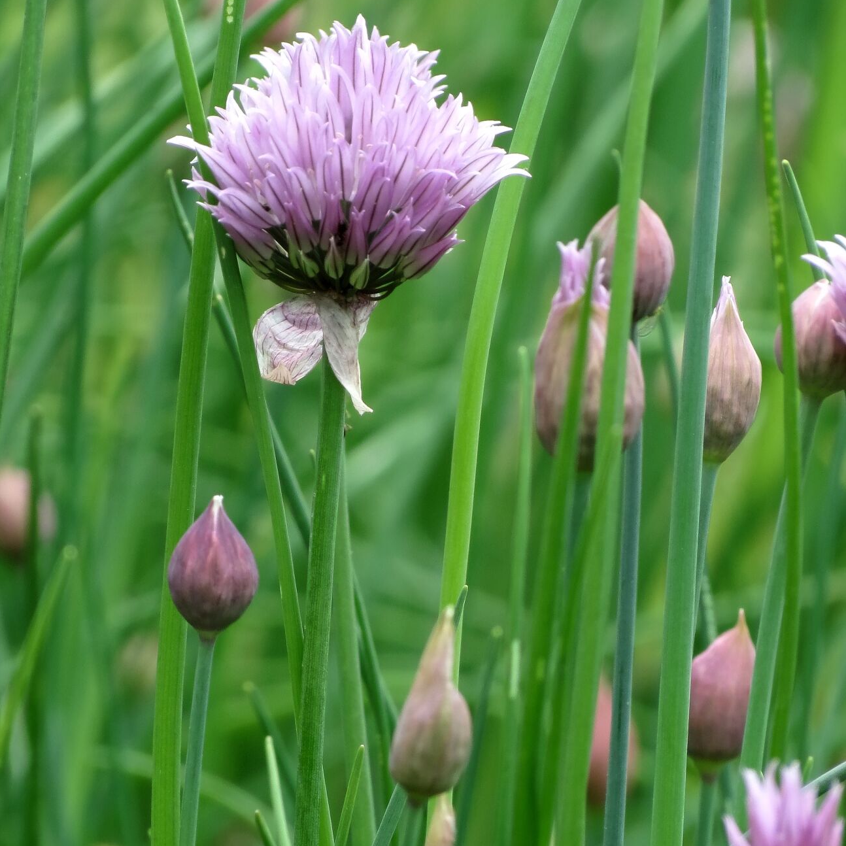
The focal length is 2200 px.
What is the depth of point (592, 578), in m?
0.186
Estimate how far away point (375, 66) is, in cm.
19.6
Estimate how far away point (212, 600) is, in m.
0.193
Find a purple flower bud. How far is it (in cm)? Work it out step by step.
Location: (565, 358)
Opposite edges: (573, 244), (584, 470)
Size in the image = sqrt((584 - 573)**2 + (470 - 244)**2) = 226 px
Physical size ~ 1.9 cm
Depth = focal length * physical size / size in the image = 2200 * 1.9 / 226 = 18.5 cm
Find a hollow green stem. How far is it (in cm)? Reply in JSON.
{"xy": [510, 202], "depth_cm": 19.3}
